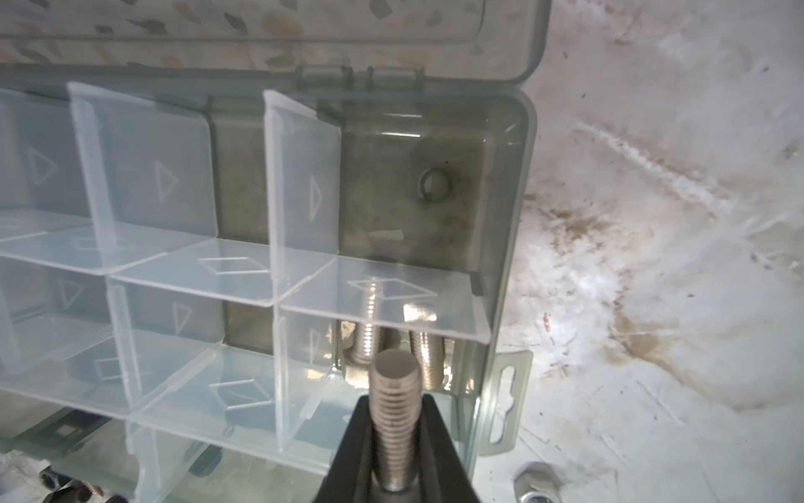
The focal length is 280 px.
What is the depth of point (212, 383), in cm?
14.6
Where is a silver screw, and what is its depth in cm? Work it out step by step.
Pixel: (395, 374)
Edges: (372, 420), (417, 421)
Size in the image = √((417 - 372)² + (421 - 420)²) = 45 px
Physical size ≈ 1.3 cm
Depth = focal length · physical size / size in the image = 280 · 1.3 / 45 = 8.1 cm
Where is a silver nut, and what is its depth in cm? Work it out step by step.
Pixel: (534, 484)
Edges: (514, 482), (556, 482)
Size in the image = 556 - 514 = 42 px
Physical size ≈ 2.2 cm
Depth = focal length · physical size / size in the image = 280 · 2.2 / 42 = 14.7 cm
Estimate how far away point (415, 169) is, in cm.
13.3
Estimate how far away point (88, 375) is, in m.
0.146
